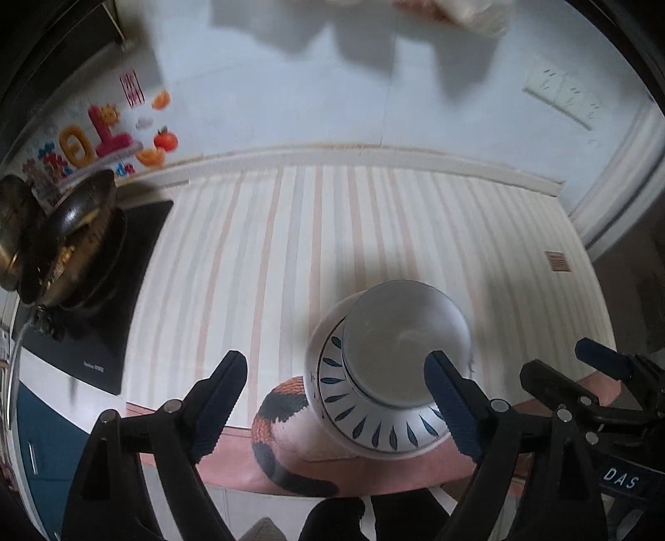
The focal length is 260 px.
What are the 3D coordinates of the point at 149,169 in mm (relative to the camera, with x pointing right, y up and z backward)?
(-463, 282, -461)

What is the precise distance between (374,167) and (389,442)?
1.669 feet

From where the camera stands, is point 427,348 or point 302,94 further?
point 302,94

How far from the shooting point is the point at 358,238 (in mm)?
418

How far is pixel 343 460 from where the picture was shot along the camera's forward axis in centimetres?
26.4

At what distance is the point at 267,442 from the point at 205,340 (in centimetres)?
17.0

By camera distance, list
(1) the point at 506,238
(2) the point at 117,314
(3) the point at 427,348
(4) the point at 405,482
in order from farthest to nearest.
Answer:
(1) the point at 506,238
(2) the point at 117,314
(4) the point at 405,482
(3) the point at 427,348

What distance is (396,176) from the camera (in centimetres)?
50.0

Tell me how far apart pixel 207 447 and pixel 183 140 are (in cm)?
58.4

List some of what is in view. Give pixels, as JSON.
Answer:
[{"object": "black cooktop", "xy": [100, 316]}]

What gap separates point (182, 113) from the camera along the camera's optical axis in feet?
1.183

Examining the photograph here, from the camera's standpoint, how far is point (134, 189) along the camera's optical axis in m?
0.484

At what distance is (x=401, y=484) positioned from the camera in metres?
0.247

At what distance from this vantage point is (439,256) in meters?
0.406

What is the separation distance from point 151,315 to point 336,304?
12.34 inches

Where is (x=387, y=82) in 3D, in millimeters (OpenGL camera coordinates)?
(94, 359, -345)

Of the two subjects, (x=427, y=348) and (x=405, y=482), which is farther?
(x=405, y=482)

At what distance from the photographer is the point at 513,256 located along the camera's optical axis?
41.8 centimetres
